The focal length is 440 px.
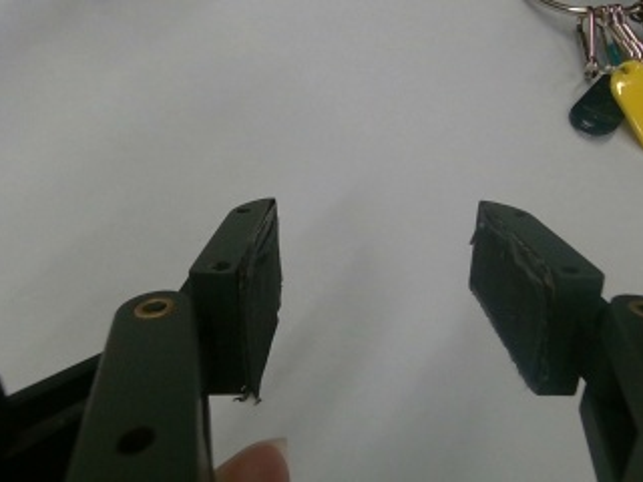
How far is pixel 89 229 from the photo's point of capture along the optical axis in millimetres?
160

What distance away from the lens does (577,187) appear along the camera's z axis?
0.183m

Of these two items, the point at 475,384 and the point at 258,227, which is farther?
the point at 475,384

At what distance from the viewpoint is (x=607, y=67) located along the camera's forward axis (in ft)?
0.672

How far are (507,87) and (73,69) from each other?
192 mm

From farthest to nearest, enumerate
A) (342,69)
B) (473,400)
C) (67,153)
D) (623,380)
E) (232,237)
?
(342,69) → (67,153) → (473,400) → (232,237) → (623,380)

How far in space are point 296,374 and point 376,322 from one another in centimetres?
3.3

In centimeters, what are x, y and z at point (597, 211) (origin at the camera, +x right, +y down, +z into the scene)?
(11.9, -1.3, 18.0)

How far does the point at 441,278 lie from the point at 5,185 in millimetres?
164

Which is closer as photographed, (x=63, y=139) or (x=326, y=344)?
(x=326, y=344)

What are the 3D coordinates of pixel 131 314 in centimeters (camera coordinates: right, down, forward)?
(-3.2, 1.2, 7.5)

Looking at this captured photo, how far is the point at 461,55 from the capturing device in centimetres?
20.7

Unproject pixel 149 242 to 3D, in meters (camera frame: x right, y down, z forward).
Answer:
(-0.061, 0.000, 0.159)

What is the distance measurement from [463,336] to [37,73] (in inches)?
7.84

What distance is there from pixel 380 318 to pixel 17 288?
12.3cm

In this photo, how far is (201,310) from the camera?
0.259 ft

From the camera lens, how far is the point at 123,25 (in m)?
0.197

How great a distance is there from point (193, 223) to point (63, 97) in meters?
0.079

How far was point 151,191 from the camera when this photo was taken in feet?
0.549

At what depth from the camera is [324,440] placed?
0.453 ft

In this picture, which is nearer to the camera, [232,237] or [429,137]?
[232,237]

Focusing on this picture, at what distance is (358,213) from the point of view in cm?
17.0

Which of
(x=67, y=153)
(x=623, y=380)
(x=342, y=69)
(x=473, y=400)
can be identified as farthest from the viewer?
(x=342, y=69)
